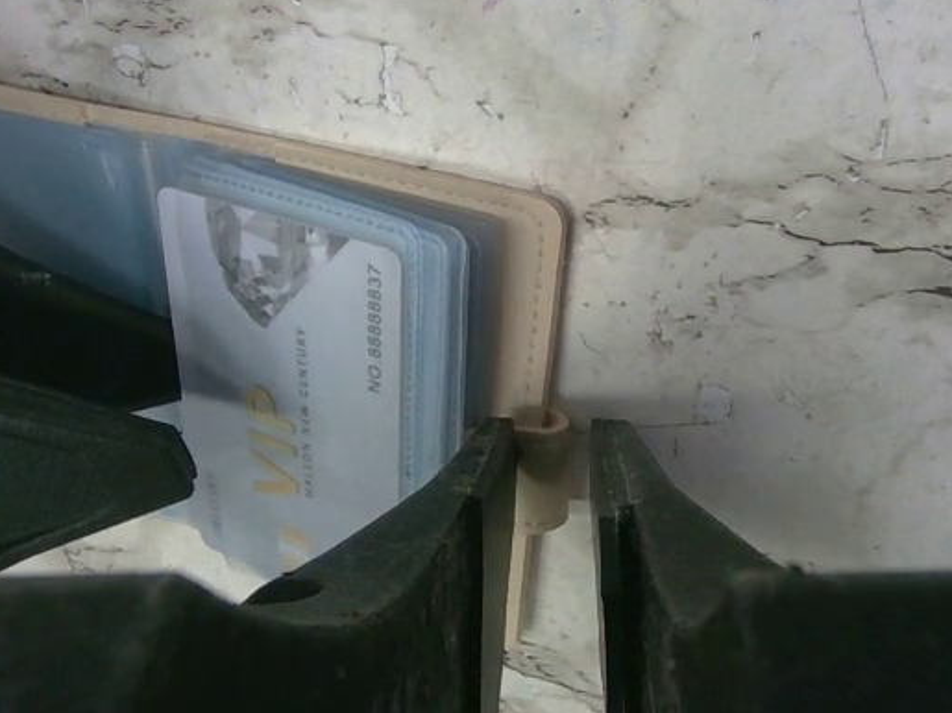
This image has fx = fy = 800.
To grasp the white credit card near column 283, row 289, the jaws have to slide left.
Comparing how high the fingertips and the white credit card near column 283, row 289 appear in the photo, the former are lower.
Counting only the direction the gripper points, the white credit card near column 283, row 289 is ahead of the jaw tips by 18mm.
